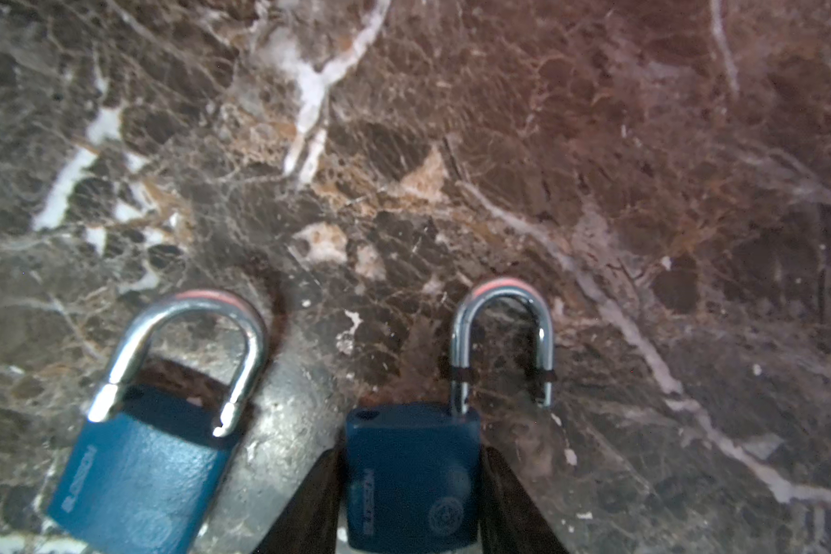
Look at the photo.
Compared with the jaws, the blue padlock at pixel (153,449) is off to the left.
